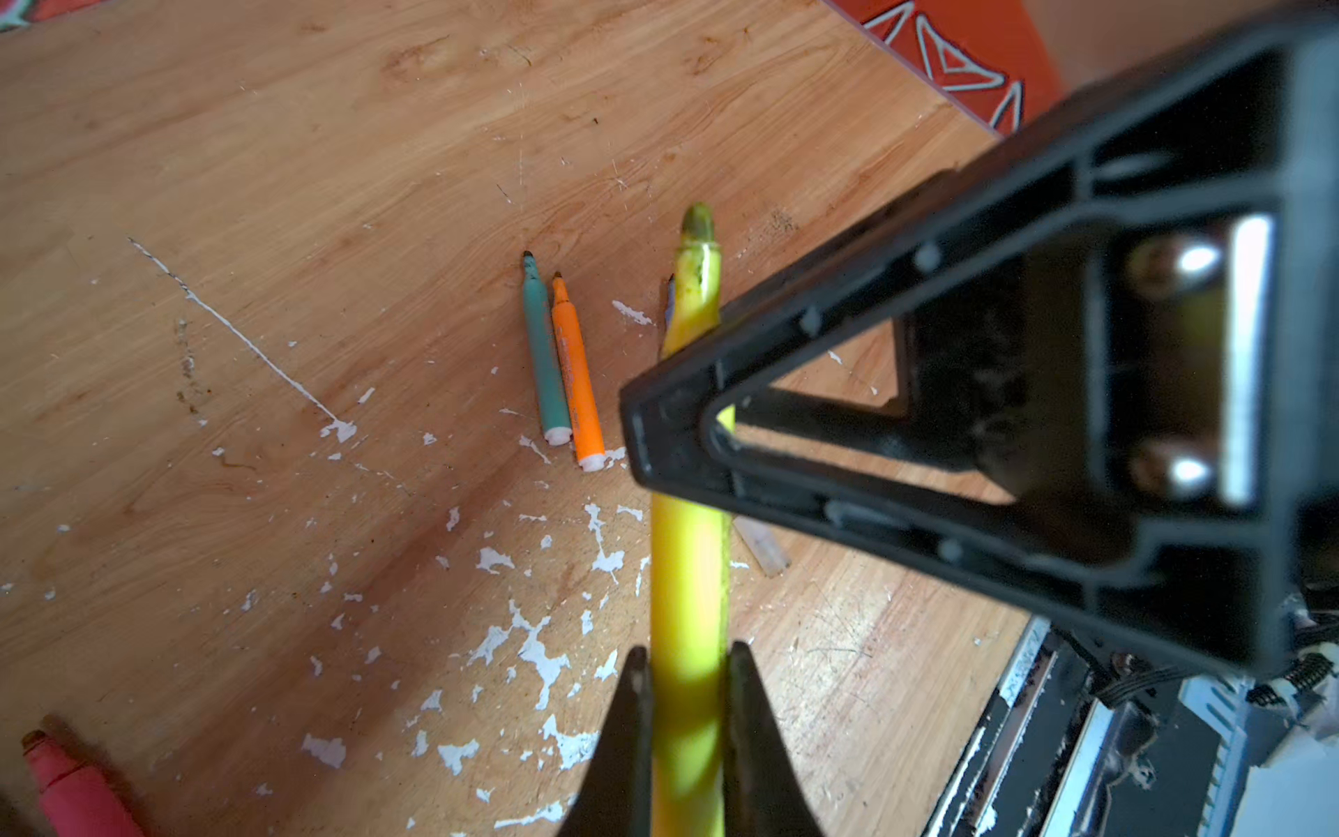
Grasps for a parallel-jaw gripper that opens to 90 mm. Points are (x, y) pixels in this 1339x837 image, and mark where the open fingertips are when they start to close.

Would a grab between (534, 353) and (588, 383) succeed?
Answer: No

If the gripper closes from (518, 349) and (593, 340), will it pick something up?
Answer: Yes

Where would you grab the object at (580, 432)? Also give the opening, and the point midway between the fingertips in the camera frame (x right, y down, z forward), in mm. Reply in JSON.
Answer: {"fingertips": [[514, 364], [600, 348]], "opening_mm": 52, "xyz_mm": [-74, -26, 286]}

